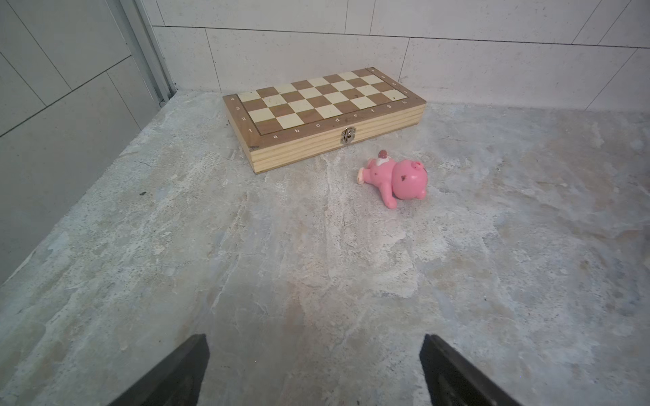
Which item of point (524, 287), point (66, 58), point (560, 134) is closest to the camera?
point (524, 287)

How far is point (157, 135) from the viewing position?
29.2cm

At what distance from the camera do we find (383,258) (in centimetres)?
19.1

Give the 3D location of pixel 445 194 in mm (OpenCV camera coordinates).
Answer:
(138, -21, 238)

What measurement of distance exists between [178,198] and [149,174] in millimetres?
54

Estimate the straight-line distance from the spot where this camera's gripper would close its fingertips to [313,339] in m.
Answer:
0.064

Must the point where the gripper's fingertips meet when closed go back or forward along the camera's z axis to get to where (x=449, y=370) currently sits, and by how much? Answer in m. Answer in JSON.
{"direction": "back", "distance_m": 0.017}

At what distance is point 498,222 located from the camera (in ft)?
0.714

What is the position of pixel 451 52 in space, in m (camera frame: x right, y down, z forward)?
(0.211, -0.237, 0.350)

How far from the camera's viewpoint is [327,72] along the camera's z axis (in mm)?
378

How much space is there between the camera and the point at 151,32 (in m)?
0.349

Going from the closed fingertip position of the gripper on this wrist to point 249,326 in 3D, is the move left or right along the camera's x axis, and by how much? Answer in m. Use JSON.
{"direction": "left", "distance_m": 0.044}

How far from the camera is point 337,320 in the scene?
160 mm

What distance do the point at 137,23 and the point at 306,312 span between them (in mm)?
445

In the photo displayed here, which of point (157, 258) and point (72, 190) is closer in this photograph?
point (157, 258)

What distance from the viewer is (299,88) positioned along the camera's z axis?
1.021ft

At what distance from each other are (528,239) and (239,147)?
0.314m

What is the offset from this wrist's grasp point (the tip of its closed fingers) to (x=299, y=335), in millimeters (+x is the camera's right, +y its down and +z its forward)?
(-9, 25, 60)

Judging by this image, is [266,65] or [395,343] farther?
[266,65]

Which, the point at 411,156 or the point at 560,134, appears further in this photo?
the point at 560,134

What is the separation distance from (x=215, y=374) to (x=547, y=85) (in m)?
0.585

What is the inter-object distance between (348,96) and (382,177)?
0.465 feet

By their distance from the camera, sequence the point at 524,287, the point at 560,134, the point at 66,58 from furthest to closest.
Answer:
the point at 560,134 → the point at 66,58 → the point at 524,287

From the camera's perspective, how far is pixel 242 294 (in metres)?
0.170

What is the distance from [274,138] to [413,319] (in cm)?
20.0

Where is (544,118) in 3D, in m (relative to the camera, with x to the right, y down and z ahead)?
(0.346, -0.137, 0.340)

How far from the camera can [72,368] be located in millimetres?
140
